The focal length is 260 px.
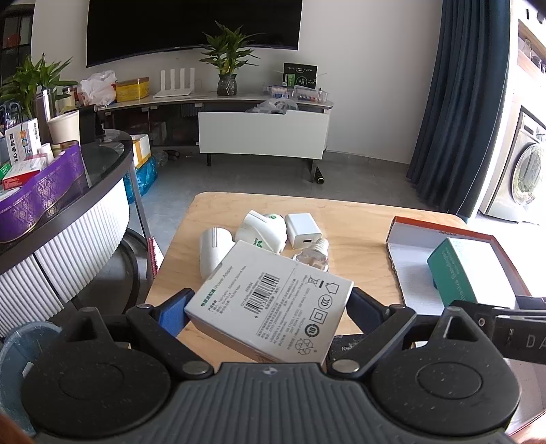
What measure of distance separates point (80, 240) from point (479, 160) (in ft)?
4.805

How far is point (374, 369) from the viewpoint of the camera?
61 mm

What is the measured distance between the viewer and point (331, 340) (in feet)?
0.354

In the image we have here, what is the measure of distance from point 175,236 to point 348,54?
1434 millimetres

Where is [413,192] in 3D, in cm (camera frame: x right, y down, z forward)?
(87.8, -25.0, 137.9)

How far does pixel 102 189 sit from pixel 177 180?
941 millimetres

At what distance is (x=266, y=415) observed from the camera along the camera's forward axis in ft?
0.143

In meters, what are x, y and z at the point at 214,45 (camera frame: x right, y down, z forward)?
(-0.271, -0.911, 0.974)

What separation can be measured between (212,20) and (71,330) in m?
1.506

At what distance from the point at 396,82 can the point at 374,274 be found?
1.475 metres

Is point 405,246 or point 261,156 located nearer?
point 405,246

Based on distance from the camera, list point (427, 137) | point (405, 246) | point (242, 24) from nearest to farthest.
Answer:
point (405, 246) < point (242, 24) < point (427, 137)

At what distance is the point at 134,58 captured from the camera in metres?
1.112

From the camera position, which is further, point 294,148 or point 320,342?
point 294,148

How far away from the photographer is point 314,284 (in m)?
0.128

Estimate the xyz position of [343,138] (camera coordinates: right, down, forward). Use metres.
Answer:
(0.463, -0.607, 1.503)

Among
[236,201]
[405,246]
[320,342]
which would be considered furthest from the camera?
[236,201]

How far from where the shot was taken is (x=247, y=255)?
5.55 inches

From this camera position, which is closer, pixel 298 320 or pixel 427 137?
pixel 298 320

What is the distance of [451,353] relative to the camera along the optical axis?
0.180 ft

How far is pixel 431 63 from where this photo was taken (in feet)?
3.567

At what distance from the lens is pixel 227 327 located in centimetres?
11.3

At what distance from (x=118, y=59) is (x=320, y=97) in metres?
1.256
